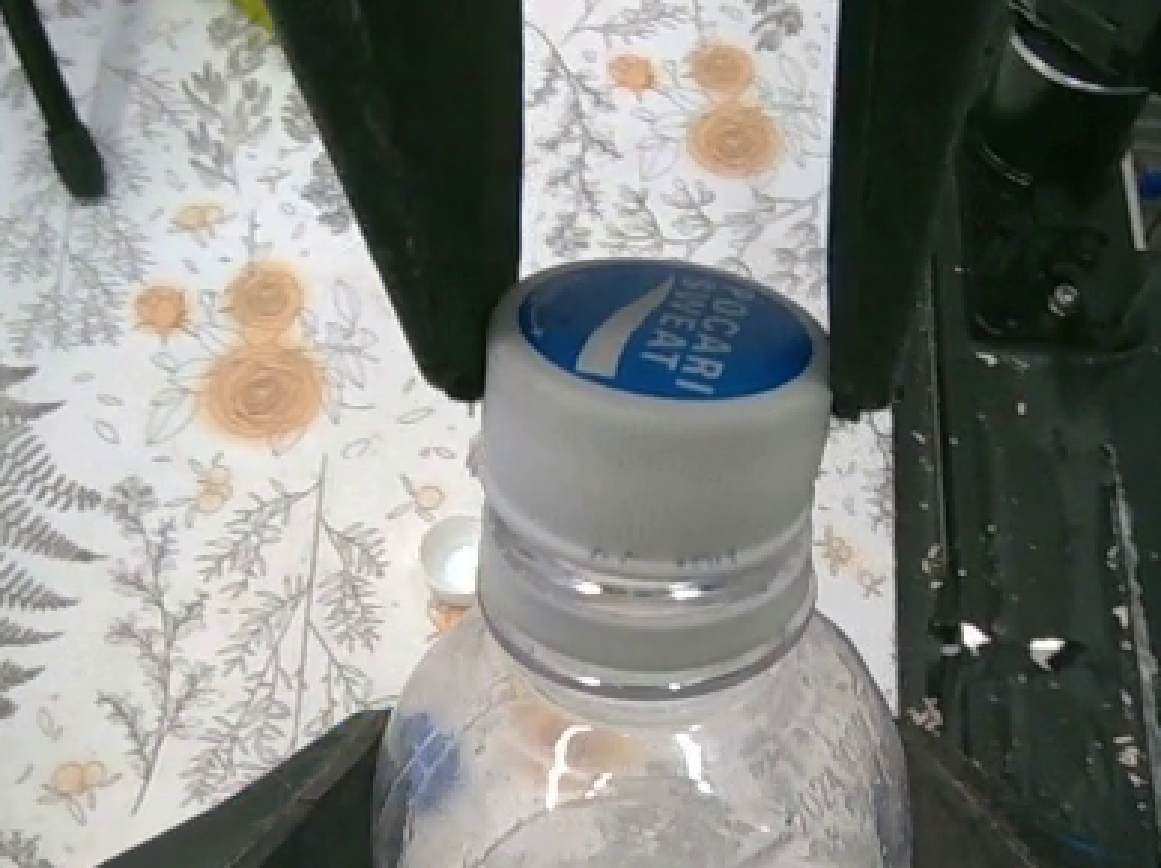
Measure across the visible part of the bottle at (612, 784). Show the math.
True size ≈ 5.7 cm
Edges: (377, 784), (905, 784)
Apparent size = 905 - 377 = 528 px
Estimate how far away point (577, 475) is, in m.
0.09
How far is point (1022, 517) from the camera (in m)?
0.43
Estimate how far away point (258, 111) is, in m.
0.48
